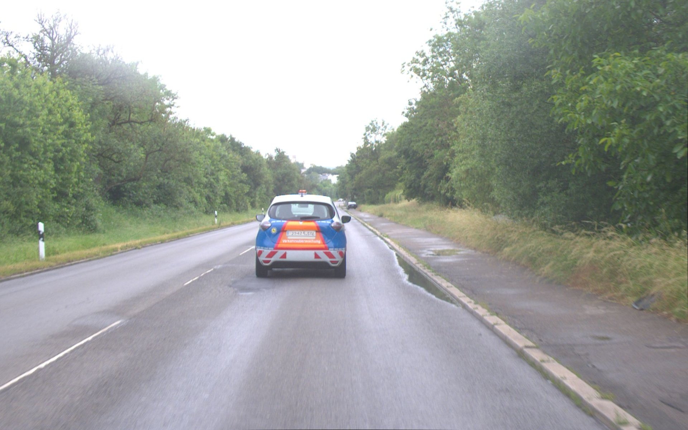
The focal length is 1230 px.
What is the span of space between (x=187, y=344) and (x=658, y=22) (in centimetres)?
1234

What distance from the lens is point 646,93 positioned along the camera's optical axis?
55.1 feet

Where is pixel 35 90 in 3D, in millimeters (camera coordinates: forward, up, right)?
(44247, 4309, -11037)

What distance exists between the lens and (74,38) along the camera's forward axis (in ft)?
199

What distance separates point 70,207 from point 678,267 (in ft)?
123

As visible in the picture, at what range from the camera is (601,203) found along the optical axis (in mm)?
25172

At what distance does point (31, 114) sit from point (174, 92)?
86.9 ft

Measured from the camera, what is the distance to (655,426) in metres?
7.74

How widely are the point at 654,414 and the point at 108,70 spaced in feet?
172

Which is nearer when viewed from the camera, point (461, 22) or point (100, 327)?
point (100, 327)

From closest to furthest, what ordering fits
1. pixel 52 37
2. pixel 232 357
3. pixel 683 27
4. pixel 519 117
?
pixel 232 357, pixel 683 27, pixel 519 117, pixel 52 37

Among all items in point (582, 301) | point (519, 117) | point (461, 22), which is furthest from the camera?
point (461, 22)

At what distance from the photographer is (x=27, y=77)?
43139mm

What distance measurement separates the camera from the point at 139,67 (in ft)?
193

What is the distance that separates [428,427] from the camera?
320 inches

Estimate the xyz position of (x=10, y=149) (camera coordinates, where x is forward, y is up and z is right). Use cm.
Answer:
(4238, 209, -1144)

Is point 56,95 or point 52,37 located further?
point 52,37

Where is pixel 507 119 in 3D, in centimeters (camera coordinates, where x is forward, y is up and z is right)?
(2897, 213, 392)

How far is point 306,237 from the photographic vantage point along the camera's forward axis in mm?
21946

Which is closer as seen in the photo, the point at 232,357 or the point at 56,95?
the point at 232,357

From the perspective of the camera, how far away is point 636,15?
18979 mm

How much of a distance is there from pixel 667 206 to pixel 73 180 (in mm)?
32421

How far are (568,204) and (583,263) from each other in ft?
18.9
